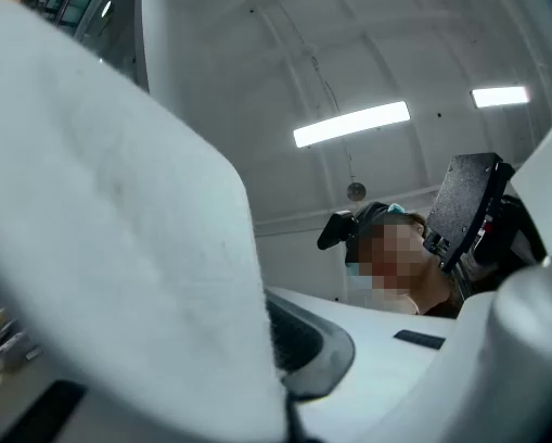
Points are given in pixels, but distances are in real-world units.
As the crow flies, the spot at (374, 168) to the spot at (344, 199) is 0.61 m.
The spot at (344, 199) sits 2.30 m from the camera.
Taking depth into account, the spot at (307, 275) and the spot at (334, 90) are 2.89 m apart.
